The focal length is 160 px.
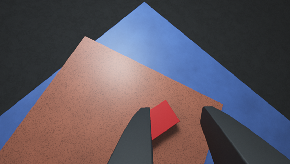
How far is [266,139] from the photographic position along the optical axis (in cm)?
38.7

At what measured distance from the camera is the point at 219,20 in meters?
1.304

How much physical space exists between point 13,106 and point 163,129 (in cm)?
32.6

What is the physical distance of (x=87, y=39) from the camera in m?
0.418

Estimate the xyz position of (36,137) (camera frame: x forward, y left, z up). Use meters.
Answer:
(0.338, 0.223, -0.115)

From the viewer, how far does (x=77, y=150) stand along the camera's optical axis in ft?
1.109

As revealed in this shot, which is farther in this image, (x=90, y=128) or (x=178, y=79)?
(x=178, y=79)

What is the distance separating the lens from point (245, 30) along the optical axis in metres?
1.297

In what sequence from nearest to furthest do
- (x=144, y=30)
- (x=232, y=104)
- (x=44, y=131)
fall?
(x=44, y=131) < (x=232, y=104) < (x=144, y=30)

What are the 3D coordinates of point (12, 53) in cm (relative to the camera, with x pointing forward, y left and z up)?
(105.3, 85.1, 17.9)

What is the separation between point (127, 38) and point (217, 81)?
26.1cm

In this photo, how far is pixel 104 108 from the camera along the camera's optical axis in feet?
1.211

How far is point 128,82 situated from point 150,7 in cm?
23.6

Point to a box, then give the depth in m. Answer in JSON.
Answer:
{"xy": [162, 119], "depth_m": 0.344}

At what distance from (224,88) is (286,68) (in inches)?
46.65

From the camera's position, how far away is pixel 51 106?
35.9 cm

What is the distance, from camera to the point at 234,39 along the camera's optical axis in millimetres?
1262

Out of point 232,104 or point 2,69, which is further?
point 2,69
